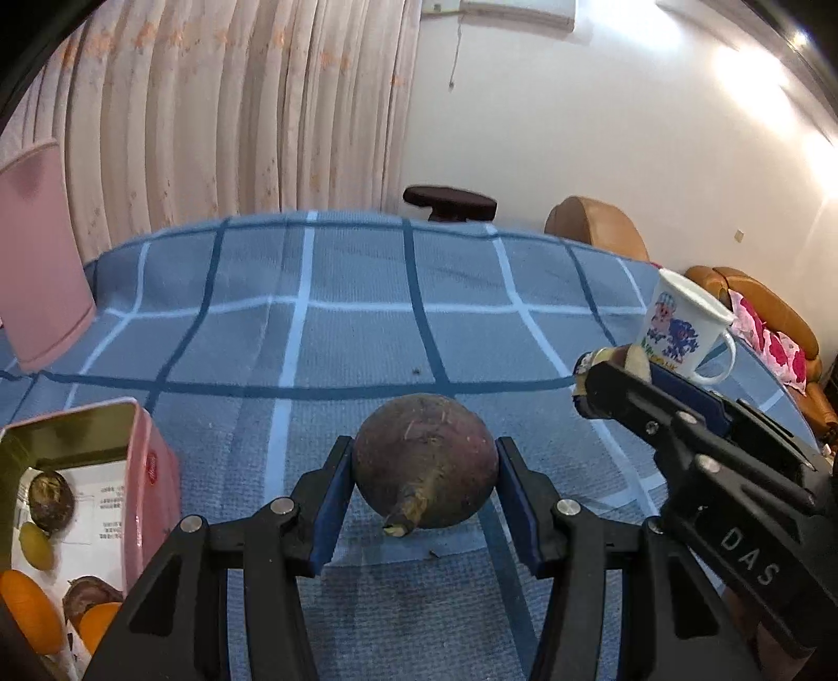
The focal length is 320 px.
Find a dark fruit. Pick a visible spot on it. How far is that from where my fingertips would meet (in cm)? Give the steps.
Where the fingertips would meet: at (421, 445), depth ≈ 13.1 cm
Dark fruit: at (423, 457), depth ≈ 8.9 cm
Ahead = object depth − fingertip depth = 8.9 − 13.1 = -4.2 cm
Right of the fingertips ≈ 0.1 cm
Down from the fingertips ≈ -0.7 cm
Straight-line distance = √(ahead² + right² + down²) = √((-4.2)² + 0.1² + (-0.7)²) = 4.3 cm
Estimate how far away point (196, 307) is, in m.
0.251
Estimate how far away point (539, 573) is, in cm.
6.2
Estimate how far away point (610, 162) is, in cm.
169.8
